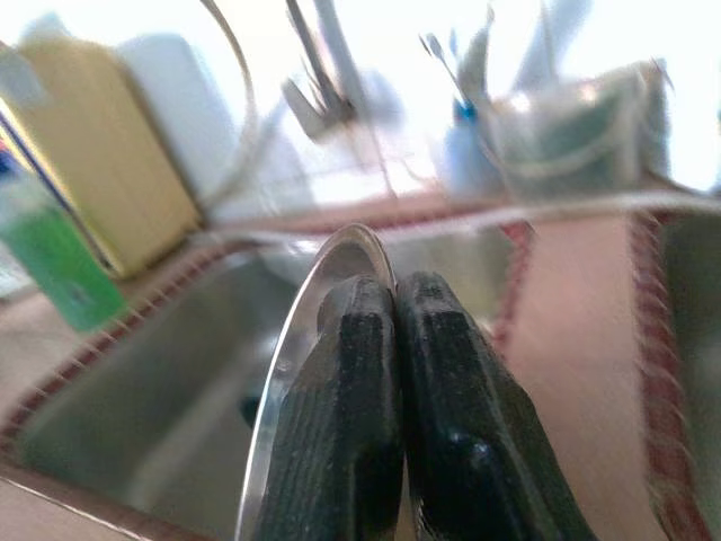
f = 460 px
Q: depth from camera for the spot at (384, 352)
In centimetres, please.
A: 6.7 centimeters
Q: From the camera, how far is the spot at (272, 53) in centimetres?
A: 51.0 centimeters
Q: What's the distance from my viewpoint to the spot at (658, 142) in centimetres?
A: 33.3 centimeters
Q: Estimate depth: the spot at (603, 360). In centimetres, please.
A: 22.4 centimeters
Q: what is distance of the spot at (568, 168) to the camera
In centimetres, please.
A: 32.9 centimeters
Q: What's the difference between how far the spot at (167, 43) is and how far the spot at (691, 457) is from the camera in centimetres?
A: 38.6 centimeters
